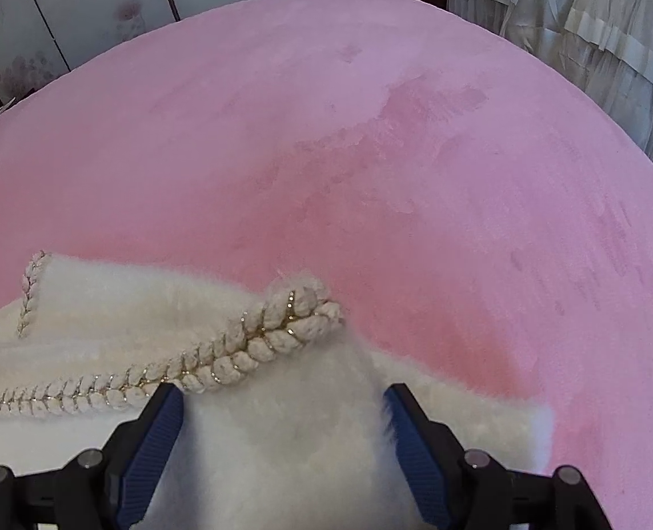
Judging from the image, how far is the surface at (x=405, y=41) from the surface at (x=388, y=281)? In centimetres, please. 36.1 cm
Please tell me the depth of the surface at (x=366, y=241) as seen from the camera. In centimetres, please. 17.4 cm
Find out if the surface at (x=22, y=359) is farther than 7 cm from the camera yes
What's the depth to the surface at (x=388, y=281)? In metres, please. 0.158 m
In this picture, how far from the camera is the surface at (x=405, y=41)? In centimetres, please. 36.4 cm
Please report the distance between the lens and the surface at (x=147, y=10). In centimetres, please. 123.8 cm
